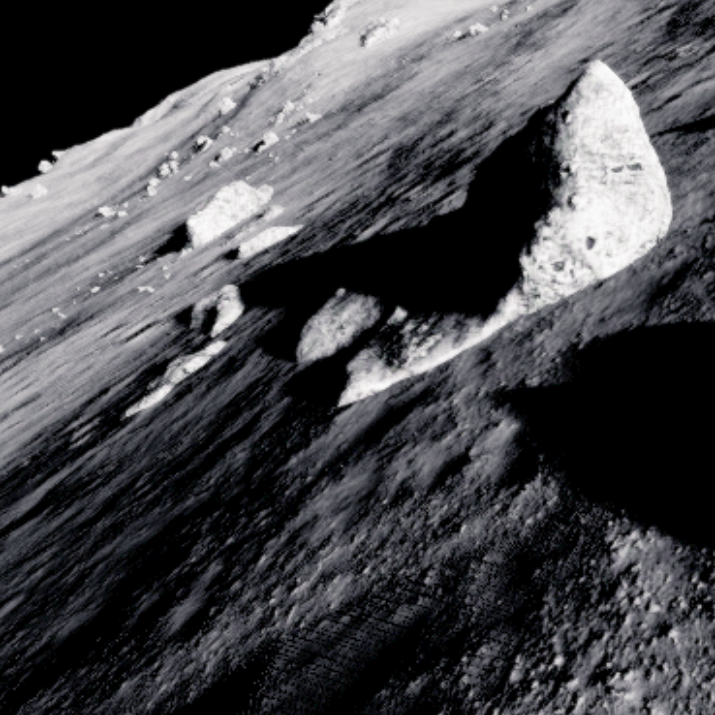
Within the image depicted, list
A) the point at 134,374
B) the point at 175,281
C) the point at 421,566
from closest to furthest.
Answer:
the point at 421,566 → the point at 134,374 → the point at 175,281

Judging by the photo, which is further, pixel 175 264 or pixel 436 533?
pixel 175 264

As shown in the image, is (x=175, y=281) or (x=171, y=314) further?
(x=175, y=281)

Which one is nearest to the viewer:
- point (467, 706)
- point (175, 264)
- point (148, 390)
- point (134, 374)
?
point (467, 706)

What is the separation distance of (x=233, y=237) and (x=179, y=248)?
778cm

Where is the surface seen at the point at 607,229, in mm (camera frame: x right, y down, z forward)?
(3715, -1905, 8638)

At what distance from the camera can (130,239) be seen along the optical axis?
185 ft

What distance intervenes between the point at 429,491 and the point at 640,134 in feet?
20.9

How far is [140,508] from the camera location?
11.9 m

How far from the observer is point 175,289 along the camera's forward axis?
30.1 meters

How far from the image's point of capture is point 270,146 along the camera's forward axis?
7182cm

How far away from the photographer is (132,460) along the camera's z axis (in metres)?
14.5

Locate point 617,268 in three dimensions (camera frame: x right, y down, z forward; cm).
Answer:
(392, -135, 881)

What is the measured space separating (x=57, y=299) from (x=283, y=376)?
36.1 m

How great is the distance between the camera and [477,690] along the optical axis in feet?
14.9

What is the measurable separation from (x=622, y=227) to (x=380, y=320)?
5.28 meters

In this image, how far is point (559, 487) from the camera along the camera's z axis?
5.93 m

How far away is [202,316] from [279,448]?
12.9m

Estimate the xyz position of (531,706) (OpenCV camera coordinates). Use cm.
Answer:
(114, 220, 419)

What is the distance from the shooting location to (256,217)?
36862 millimetres

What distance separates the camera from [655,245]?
8859 millimetres

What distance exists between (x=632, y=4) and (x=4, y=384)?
45406 millimetres
